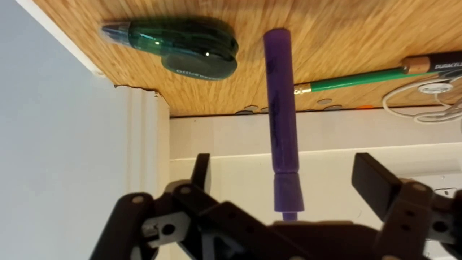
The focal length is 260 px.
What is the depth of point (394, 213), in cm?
9.1
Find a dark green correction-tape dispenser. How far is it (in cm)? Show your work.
Location: (195, 49)
Endpoints: (113, 42), (237, 50)
Span in pixels = √((237 - 113)² + (50 - 42)²) = 124 px
True span ≈ 7.8 cm
Distance from the camera = focal length × true span / span in pixels = 260 × 7.8 / 124 = 16.4 cm
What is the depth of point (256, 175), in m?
0.349
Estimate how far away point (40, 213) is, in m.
0.225
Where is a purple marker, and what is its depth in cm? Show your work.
Location: (282, 100)
Endpoints: (269, 125), (295, 123)
Span in pixels = √((295 - 269)² + (125 - 123)²) = 26 px
True span ≈ 1.6 cm
Distance from the camera = focal length × true span / span in pixels = 260 × 1.6 / 26 = 16.0 cm
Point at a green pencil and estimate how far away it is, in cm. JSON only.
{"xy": [357, 80], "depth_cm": 24.7}
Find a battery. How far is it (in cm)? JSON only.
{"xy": [433, 63], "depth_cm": 21.2}
